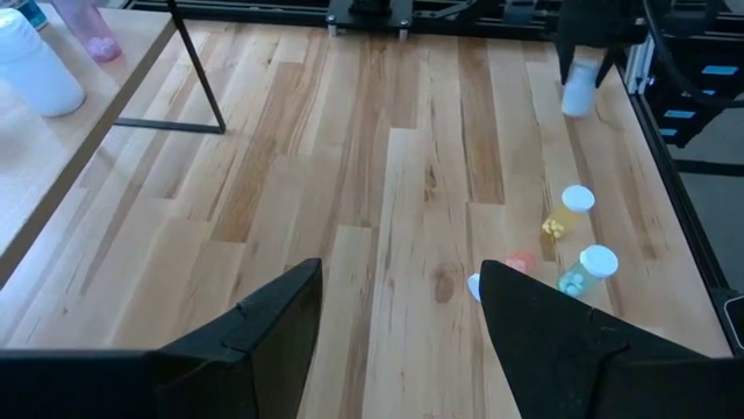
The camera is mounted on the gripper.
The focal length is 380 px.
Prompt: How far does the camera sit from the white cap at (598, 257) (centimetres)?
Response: 30.5 cm

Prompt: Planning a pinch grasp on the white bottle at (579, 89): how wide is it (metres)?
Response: 0.035 m

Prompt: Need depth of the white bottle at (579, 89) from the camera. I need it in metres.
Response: 0.450 m

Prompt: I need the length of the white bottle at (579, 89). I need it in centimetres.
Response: 7.0 cm

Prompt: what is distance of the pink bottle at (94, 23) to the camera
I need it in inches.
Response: 11.1 in

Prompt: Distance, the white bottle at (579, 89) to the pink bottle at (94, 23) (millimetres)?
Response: 489 mm

